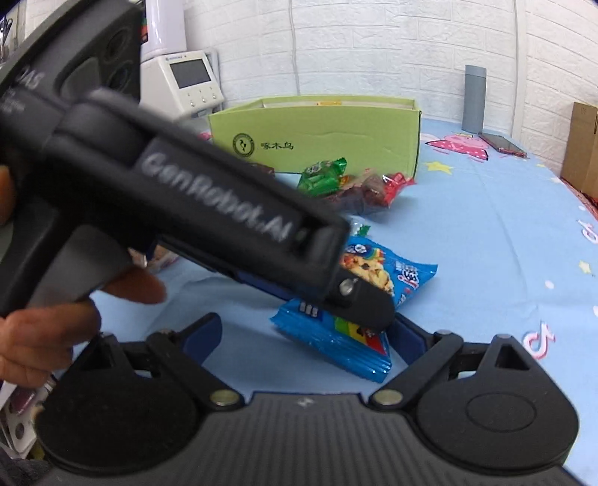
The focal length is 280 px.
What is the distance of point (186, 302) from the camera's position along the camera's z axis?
7.37 inches

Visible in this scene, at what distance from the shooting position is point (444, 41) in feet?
1.807

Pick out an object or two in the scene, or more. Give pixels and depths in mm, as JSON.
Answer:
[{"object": "green cardboard box", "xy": [321, 138], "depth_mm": 325}]

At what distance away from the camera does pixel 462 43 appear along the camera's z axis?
0.533 m

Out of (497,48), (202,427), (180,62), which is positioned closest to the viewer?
(202,427)

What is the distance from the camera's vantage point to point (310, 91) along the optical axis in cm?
79.0

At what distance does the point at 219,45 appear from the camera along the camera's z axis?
76.5 centimetres

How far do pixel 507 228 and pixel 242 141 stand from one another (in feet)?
1.148

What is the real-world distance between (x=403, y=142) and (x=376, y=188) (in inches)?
3.92

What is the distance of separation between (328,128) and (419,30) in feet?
1.989

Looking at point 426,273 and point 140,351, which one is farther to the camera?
point 426,273

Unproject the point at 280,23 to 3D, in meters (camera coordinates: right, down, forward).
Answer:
(-0.087, -0.715, 0.670)

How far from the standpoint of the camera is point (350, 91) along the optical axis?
0.749 meters

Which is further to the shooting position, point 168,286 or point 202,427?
point 168,286

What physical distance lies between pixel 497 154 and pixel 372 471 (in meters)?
0.600

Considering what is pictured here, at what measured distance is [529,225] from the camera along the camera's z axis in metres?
0.237

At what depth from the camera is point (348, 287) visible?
0.096 metres

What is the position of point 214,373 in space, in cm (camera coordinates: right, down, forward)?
(-5.3, 7.1, 14.1)
